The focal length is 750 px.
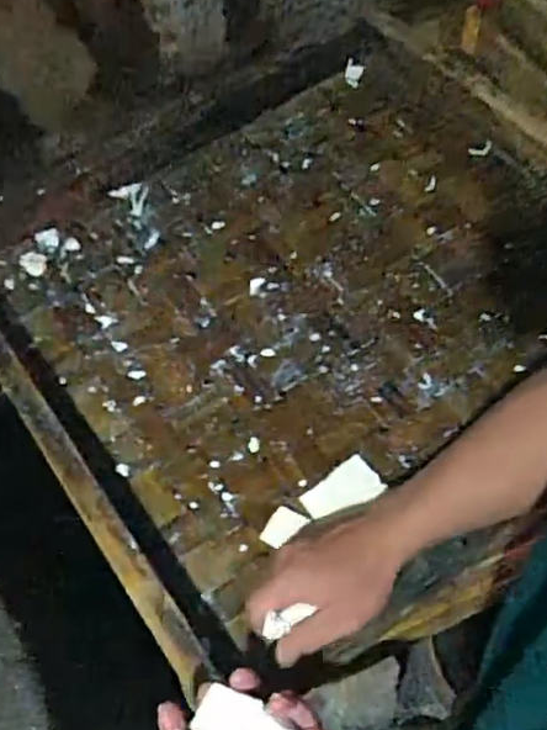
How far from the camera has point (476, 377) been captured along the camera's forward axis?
0.70 metres

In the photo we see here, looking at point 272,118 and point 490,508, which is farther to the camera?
point 272,118

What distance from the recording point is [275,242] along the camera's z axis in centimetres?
82.7

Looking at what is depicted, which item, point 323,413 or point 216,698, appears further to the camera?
point 323,413

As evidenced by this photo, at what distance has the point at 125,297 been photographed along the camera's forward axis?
2.620 feet

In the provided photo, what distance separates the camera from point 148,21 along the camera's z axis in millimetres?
964

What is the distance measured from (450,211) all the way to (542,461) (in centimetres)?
39.6

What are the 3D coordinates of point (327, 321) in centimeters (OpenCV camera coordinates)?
(5.5, -4.2, 76.6)

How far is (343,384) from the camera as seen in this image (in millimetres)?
722

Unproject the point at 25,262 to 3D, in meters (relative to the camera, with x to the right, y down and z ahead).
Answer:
(-0.266, -0.107, 0.833)

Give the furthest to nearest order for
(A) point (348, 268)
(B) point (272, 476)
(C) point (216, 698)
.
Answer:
1. (A) point (348, 268)
2. (B) point (272, 476)
3. (C) point (216, 698)

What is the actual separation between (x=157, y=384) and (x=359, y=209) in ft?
0.97

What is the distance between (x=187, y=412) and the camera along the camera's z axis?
72.1 centimetres

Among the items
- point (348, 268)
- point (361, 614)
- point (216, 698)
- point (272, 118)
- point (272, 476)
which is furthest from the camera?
point (272, 118)

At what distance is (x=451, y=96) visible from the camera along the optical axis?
0.87m

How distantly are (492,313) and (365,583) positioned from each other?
0.34m

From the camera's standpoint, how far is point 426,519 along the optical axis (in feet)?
1.71

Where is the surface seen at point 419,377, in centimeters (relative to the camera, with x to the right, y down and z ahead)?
(14.0, 1.4, 71.4)

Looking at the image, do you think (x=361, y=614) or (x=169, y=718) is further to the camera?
(x=361, y=614)

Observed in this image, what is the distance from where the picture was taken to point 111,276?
816 mm

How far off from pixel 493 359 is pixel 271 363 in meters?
0.22

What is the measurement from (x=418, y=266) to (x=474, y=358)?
0.13 metres

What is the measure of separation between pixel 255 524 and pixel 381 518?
0.15 meters
